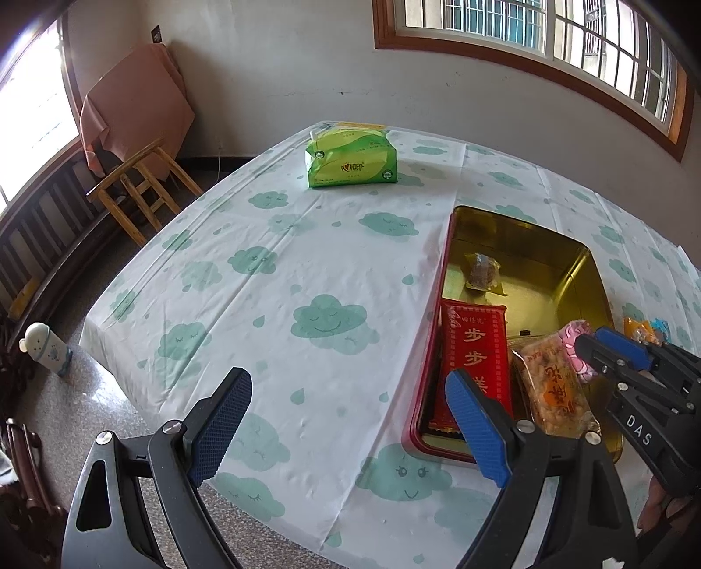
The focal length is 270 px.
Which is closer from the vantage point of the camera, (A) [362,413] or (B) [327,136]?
(A) [362,413]

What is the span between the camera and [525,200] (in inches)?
13.75

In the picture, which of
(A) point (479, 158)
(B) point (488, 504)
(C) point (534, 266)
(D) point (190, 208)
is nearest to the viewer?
(B) point (488, 504)

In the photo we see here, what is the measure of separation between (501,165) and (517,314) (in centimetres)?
36.8

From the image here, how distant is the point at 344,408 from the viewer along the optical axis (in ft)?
0.629

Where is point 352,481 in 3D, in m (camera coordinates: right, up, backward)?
(0.003, -0.128, -0.157)

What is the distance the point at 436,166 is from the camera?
16.20 inches

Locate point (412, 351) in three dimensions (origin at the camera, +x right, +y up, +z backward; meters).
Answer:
(0.053, -0.044, -0.216)

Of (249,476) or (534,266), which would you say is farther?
(534,266)

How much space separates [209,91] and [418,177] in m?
1.910

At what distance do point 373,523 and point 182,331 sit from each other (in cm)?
24.7

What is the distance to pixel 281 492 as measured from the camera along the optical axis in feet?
0.501

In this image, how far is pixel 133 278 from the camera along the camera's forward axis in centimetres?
29.9

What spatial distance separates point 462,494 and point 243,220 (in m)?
0.394

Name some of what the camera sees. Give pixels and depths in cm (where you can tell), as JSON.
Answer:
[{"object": "green tissue pack", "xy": [351, 158], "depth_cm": 35.0}, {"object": "wooden stool", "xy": [140, 184], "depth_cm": 74.2}, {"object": "cloud-print tablecloth", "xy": [263, 285], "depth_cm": 27.1}, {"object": "white bottle", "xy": [46, 348]}]

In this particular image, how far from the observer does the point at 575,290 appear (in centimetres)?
23.3

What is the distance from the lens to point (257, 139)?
1.494 meters

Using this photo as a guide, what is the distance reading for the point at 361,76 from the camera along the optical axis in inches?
37.78
